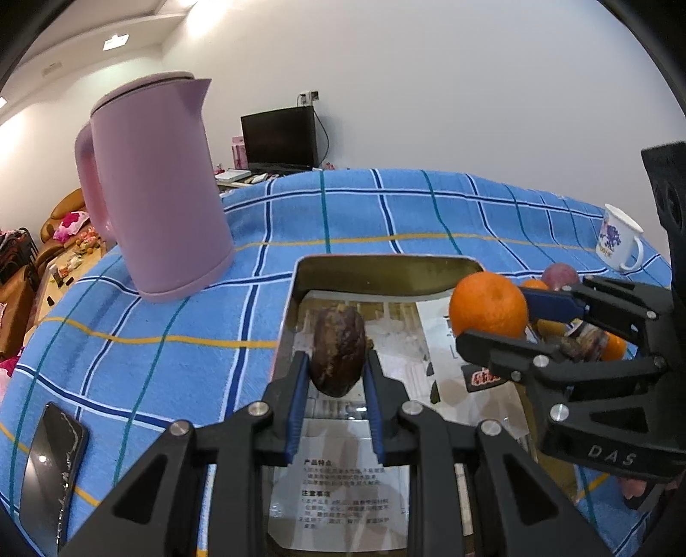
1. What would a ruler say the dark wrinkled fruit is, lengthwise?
around 39 millimetres
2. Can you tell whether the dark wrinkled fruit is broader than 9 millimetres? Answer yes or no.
yes
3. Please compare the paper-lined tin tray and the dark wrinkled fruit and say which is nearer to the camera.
the dark wrinkled fruit
